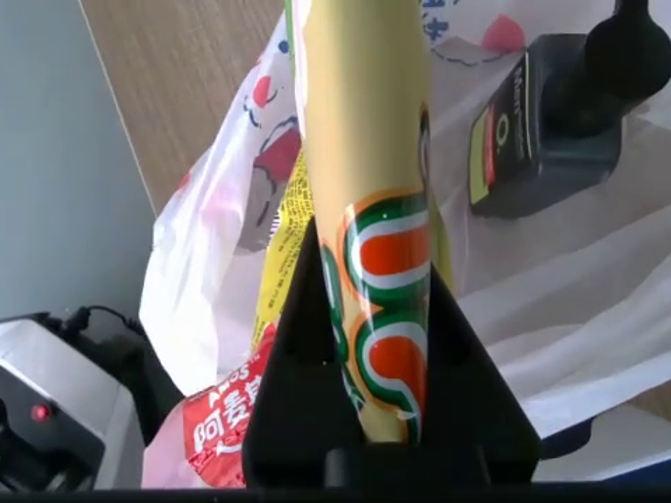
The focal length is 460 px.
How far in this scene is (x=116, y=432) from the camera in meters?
0.783

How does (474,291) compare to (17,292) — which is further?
(17,292)

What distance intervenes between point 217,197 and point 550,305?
21.4cm

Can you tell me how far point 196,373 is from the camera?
0.188 m

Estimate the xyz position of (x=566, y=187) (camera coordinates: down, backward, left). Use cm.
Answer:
(-2.9, -21.5, -10.7)

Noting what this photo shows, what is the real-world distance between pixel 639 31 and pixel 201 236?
6.91 inches

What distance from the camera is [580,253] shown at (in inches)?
11.36

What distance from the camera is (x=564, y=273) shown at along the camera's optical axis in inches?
11.33

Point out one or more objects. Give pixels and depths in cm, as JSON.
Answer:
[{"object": "dark container", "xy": [541, 133], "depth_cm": 19.6}]

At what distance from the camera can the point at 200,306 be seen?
7.22 inches

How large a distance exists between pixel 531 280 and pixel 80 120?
3.232 ft

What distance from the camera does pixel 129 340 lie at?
91.9 cm

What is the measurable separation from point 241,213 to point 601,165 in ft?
0.496

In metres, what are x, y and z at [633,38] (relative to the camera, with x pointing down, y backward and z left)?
(-0.073, -0.159, -0.102)

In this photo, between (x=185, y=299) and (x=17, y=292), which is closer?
(x=185, y=299)

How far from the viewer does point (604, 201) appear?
289 mm

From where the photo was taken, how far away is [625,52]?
160 mm

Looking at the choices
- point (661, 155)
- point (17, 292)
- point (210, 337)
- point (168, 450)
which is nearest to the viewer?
point (168, 450)
